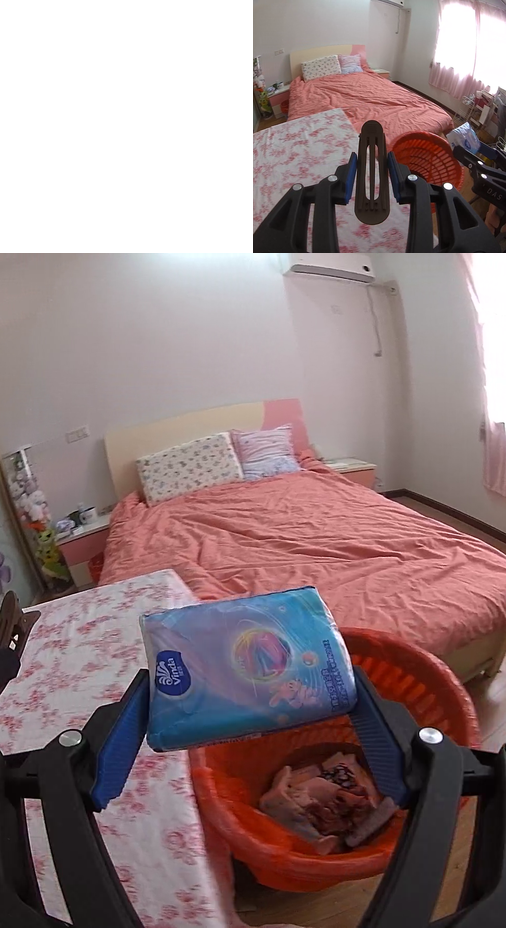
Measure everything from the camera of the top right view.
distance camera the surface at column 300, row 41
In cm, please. Approximately 132.3 centimetres.
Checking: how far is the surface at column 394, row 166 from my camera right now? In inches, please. Approximately 3.7 inches.
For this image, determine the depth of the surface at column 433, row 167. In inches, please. Approximately 18.2 inches.
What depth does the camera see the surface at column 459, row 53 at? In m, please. Approximately 1.564 metres.
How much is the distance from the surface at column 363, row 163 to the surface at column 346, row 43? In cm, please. Approximately 249.6 centimetres.
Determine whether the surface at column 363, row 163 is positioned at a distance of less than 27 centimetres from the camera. Yes.
